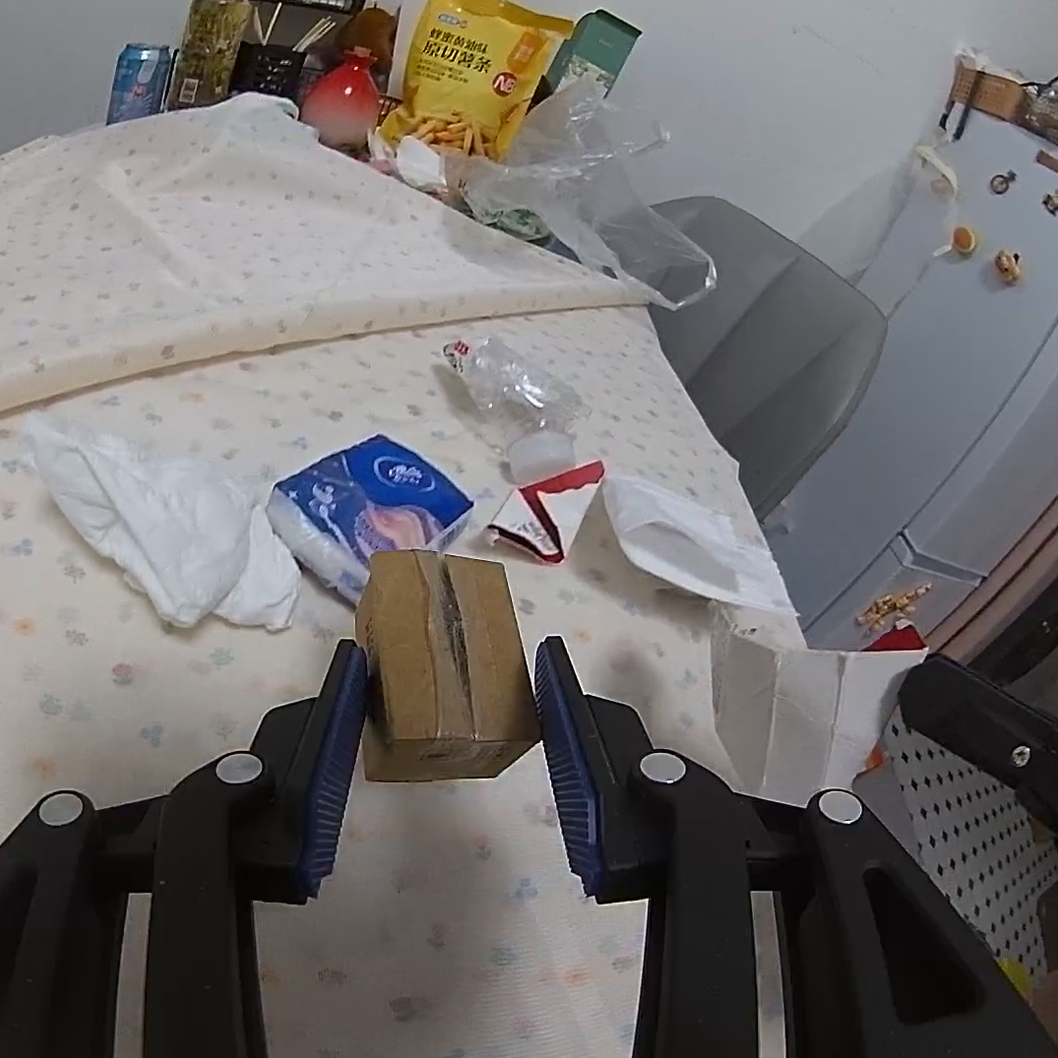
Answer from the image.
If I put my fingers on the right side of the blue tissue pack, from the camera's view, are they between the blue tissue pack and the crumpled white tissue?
No

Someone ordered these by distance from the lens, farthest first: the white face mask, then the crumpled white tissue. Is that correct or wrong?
Correct

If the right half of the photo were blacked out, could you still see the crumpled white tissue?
Yes

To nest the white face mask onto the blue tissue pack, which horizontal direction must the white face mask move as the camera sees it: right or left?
Left

